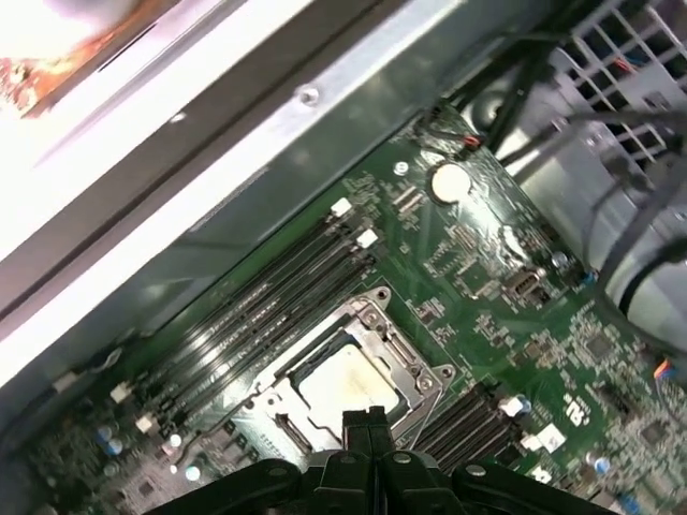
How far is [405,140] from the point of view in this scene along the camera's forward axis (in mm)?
232

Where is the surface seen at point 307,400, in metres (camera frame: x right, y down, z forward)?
(-0.018, 0.074, 0.227)

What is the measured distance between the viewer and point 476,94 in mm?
248

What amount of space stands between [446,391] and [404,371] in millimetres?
27

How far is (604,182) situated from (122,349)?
0.28 meters

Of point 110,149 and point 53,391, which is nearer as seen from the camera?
point 53,391

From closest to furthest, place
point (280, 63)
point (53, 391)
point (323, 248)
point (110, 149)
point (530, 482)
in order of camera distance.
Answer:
1. point (280, 63)
2. point (530, 482)
3. point (53, 391)
4. point (323, 248)
5. point (110, 149)

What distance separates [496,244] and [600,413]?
112 mm

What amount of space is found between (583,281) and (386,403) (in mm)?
120

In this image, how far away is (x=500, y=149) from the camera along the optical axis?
0.25 m

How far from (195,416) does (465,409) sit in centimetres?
14.7

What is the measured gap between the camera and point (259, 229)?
7.86 inches

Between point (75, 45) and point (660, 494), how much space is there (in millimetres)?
416

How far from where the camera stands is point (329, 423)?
226mm

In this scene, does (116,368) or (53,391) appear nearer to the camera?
(53,391)

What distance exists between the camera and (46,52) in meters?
0.24

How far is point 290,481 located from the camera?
10.0 centimetres

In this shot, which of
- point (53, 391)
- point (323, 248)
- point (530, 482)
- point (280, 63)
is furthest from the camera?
point (323, 248)

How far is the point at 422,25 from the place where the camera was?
8.2 centimetres

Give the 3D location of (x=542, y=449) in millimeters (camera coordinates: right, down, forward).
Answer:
(112, 104, 235)

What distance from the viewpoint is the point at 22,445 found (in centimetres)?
22.6

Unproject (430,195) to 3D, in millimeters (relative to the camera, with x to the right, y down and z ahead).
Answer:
(49, -36, 232)

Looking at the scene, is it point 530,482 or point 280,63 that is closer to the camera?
point 280,63
